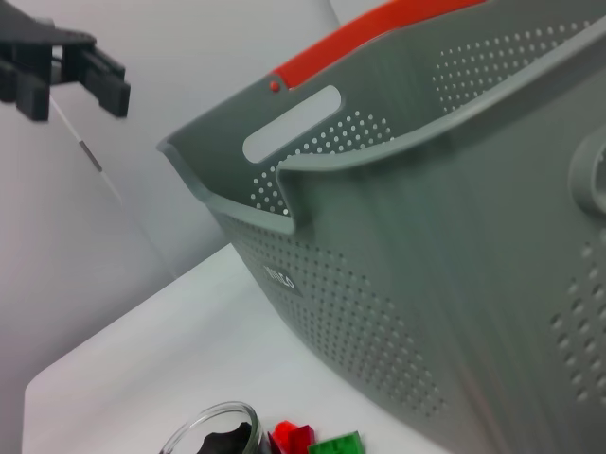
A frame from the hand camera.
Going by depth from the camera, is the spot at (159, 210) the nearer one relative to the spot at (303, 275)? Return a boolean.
False
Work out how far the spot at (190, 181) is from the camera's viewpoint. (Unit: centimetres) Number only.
41.5
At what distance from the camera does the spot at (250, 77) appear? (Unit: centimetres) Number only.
75.8
